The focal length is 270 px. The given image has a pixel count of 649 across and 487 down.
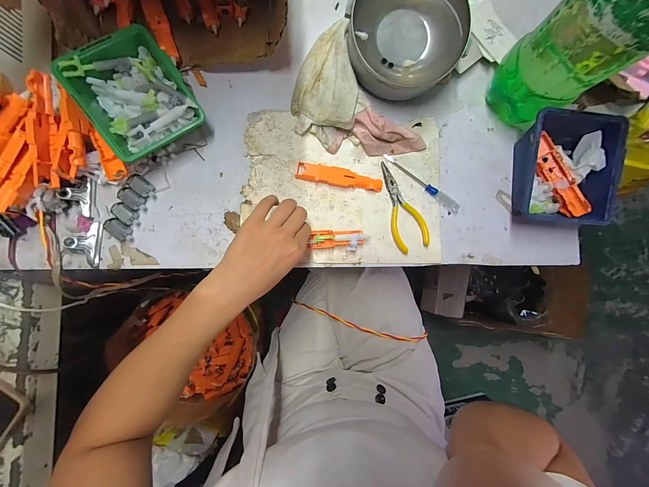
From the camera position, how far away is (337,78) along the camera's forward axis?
36.2 centimetres

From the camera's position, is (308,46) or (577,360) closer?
(308,46)

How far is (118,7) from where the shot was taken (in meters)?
0.338

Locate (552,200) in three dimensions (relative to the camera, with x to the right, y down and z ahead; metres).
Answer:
(0.317, -0.060, 0.381)

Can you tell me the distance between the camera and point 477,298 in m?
0.906

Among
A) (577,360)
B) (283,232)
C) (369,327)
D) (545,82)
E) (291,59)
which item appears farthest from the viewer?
(577,360)

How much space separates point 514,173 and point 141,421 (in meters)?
0.539

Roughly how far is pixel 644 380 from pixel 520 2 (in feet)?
4.448

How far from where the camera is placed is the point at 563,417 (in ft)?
3.305

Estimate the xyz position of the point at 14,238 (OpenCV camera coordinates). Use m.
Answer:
(-0.374, -0.006, 0.330)

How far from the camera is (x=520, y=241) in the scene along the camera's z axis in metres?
0.401

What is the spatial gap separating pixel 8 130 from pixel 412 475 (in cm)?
49.9

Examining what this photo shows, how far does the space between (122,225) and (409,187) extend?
380mm

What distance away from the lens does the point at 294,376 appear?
468mm

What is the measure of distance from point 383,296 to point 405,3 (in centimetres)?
40.3

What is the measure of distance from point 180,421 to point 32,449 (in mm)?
333

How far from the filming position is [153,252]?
1.159 ft

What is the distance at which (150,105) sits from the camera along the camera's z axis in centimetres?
32.4

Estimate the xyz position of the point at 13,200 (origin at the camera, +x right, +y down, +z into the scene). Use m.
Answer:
(-0.343, -0.048, 0.302)

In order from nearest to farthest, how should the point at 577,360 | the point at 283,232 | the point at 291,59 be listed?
the point at 283,232, the point at 291,59, the point at 577,360

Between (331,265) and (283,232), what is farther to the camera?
(331,265)

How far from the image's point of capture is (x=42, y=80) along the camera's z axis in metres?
0.292

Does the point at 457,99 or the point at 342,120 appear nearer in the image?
the point at 342,120
